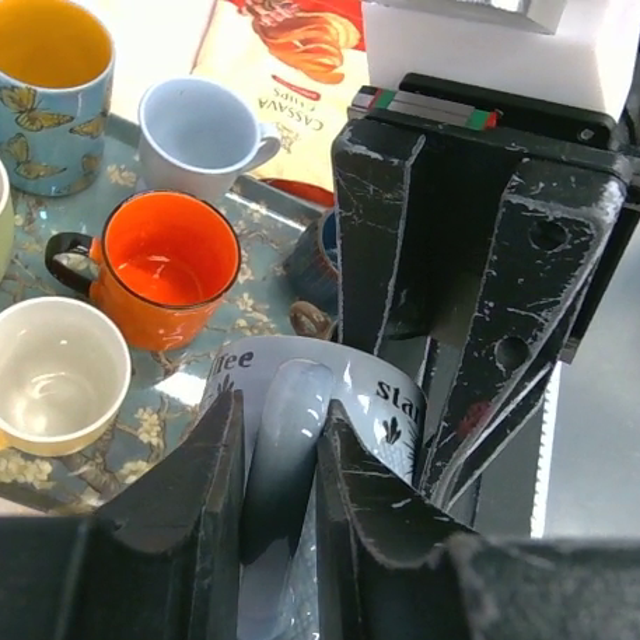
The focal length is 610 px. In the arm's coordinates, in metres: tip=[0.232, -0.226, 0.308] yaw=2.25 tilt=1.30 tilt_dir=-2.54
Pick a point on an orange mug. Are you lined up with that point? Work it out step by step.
Orange mug: pixel (164, 251)
Going straight down, the gripper lands at: (275, 414)
Error right in the image: about -0.012 m
Error up in the image: about 0.205 m
Image right, in the arm's axes = (cos(yaw), sin(yaw)) = (cos(2.25), sin(2.25)) = (-0.628, 0.778)
Image up, in the arm's axes = (-sin(yaw), cos(yaw)) = (-0.778, -0.628)
Move = error right * image right + error up * image up = -0.012 * (-0.628, 0.778) + 0.205 * (-0.778, -0.628) = (-0.152, -0.138) m
Target = tip + move = (0.232, -0.226) + (-0.152, -0.138) = (0.080, -0.364) m
Distance to move = sqrt((-0.152)^2 + (-0.138)^2) = 0.205 m
Lined up (within 0.02 m)? 0.205 >= 0.02, so no
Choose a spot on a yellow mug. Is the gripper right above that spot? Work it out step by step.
Yellow mug: pixel (49, 357)
Going straight down, the gripper lands at: (275, 414)
Error right in the image: about -0.081 m
Error up in the image: about 0.102 m
Image right, in the arm's axes = (cos(yaw), sin(yaw)) = (cos(2.25), sin(2.25)) = (-0.628, 0.778)
Image up, in the arm's axes = (-sin(yaw), cos(yaw)) = (-0.778, -0.628)
Move = error right * image right + error up * image up = -0.081 * (-0.628, 0.778) + 0.102 * (-0.778, -0.628) = (-0.028, -0.127) m
Target = tip + move = (0.232, -0.226) + (-0.028, -0.127) = (0.204, -0.353) m
Distance to move = sqrt((-0.028)^2 + (-0.127)^2) = 0.130 m
Lined up (within 0.02 m)? 0.130 >= 0.02, so no
